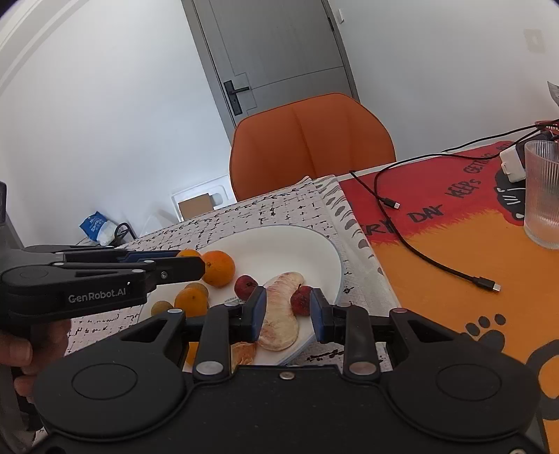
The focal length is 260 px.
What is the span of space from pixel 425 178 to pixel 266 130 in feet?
1.608

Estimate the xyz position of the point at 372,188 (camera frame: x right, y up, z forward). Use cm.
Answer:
(14.3, 7.1, 41.5)

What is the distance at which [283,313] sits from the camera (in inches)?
8.26

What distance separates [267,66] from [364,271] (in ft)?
5.191

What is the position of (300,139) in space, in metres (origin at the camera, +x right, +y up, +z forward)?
(0.042, 0.276, 0.755)

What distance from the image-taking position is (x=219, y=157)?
1651 mm

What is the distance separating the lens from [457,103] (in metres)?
0.634

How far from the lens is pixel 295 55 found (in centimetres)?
137.1

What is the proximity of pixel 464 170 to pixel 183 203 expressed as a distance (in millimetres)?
1699

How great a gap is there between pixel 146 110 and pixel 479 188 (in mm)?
1847

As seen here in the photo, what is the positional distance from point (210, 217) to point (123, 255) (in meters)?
0.326

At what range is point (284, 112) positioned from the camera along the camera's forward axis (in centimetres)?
75.1

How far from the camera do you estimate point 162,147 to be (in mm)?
1583

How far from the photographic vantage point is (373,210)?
1.154 feet

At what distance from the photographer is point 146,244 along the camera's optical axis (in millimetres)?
493

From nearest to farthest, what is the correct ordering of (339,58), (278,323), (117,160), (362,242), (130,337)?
(130,337) < (278,323) < (362,242) < (339,58) < (117,160)

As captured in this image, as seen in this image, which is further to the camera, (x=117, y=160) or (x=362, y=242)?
(x=117, y=160)

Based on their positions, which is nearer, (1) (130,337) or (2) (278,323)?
(1) (130,337)

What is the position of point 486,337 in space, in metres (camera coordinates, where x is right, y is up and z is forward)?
(0.152, -0.082, 0.143)

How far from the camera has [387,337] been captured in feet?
0.273

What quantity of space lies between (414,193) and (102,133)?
6.606 feet

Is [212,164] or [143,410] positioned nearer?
[143,410]

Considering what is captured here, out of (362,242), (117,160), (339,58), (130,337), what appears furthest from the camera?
(117,160)
